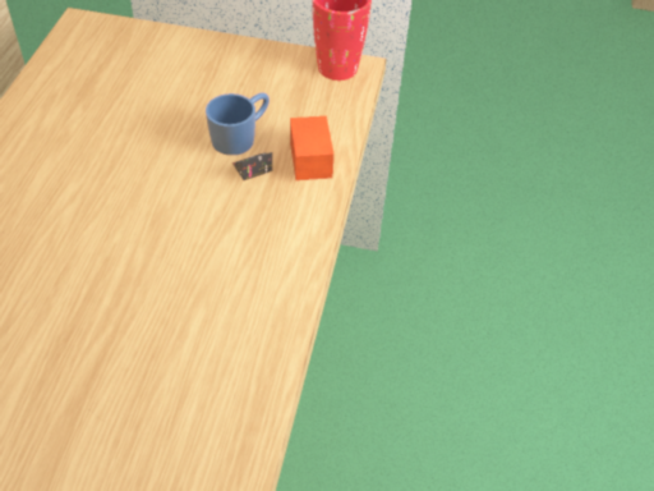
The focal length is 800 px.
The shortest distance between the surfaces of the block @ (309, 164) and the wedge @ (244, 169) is 3.1 centimetres.
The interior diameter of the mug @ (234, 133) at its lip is 6.4 centimetres.
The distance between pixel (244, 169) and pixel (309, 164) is 9.2 centimetres.
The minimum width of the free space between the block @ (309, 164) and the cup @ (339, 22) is 13.6 centimetres.
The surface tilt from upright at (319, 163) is 0 deg.
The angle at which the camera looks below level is 50 deg.
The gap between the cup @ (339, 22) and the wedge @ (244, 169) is 20.3 centimetres.
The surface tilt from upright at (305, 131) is 90 deg.
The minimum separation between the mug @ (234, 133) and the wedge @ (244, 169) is 1.1 centimetres.
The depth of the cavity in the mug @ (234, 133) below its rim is 5.5 centimetres.
